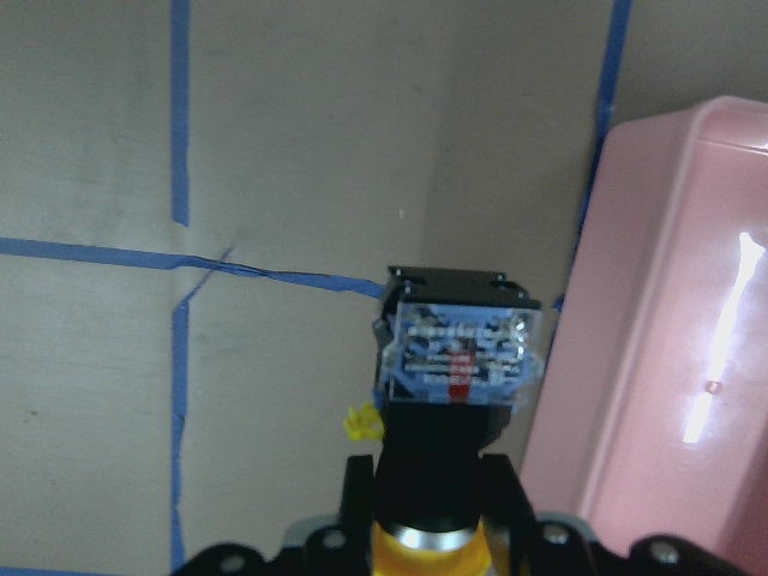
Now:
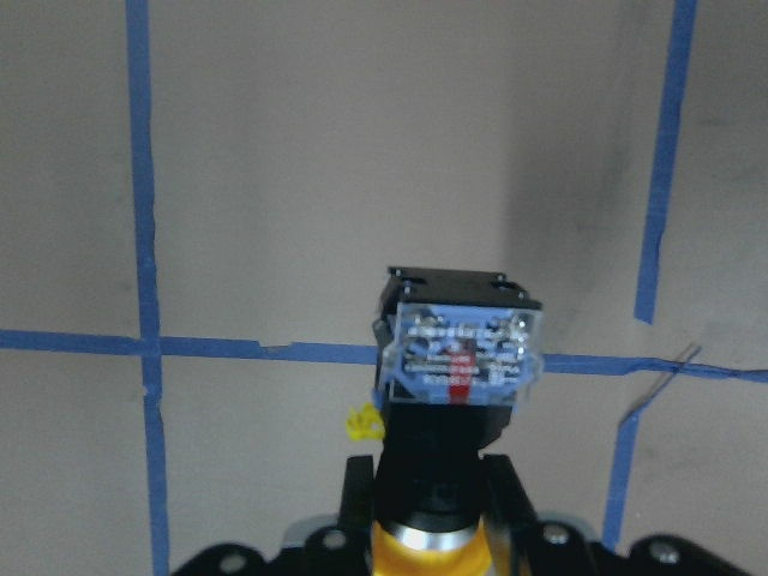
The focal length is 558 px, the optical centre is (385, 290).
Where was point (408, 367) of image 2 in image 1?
moved
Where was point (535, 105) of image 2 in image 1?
[62, 27]
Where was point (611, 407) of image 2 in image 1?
[164, 296]
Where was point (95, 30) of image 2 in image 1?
out of view
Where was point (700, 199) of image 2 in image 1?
[215, 120]
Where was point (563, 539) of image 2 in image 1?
on the gripper
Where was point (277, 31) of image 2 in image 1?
out of view
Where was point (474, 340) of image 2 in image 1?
moved
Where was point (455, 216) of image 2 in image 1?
[5, 122]
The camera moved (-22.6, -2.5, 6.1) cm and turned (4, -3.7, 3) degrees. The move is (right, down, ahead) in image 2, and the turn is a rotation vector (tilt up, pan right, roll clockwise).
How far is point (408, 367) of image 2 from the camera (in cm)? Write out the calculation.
Match in image 1: it moved, so can't triangulate
Estimated depth ~ 13.1 cm
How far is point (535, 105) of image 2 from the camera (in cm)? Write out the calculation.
Match in image 1: (62, 27)
Lens distortion: small
Without the rotation = (62, 27) rotated by (-4, 3.7, -3) degrees = (105, 96)
Parallax in x = 105 - 535 = -430 px
Pixels from centre = 105 - 385 = -280 px
Depth = (focal length * move right - pixels from centre * move ahead) / parallax = (558 * (-22.6) - (-280) * 6.1) / (-430) = (-12610.8 - (-1708)) / (-430) = -10902.8 / (-430) = 25.4 cm
